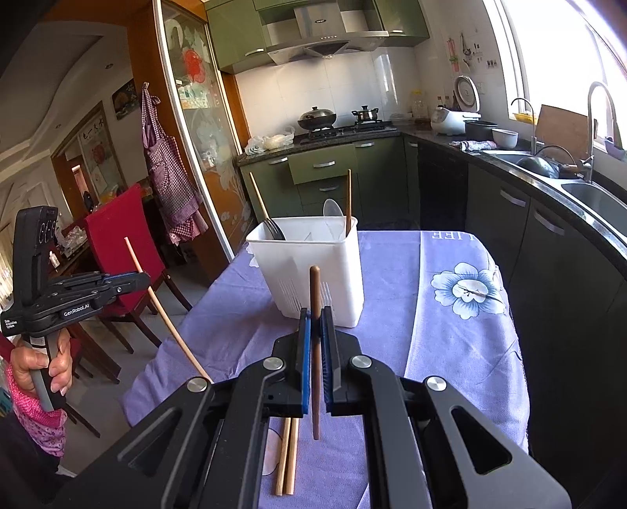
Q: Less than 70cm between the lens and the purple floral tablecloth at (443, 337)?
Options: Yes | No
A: Yes
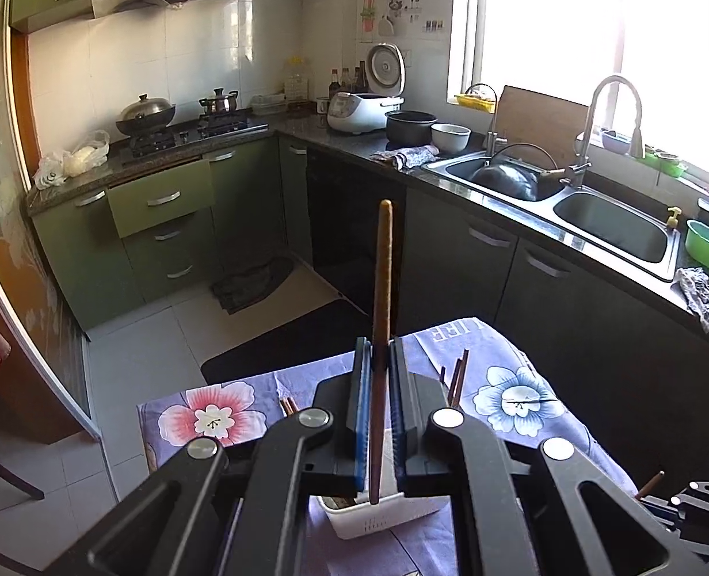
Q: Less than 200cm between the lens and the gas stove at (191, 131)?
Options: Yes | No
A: Yes
